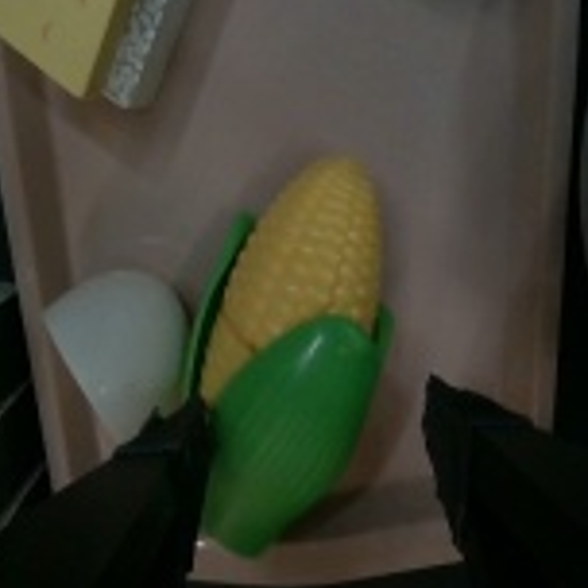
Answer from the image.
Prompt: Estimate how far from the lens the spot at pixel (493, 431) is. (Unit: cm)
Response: That's 11.1 centimeters.

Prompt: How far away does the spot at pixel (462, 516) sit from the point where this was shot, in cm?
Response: Roughly 12.6 centimeters.

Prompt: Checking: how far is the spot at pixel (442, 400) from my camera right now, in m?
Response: Somewhere near 0.133 meters.

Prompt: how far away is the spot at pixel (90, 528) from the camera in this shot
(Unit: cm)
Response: Close to 8.8 centimeters.

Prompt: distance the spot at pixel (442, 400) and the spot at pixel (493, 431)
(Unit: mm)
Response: Just about 23 millimeters.

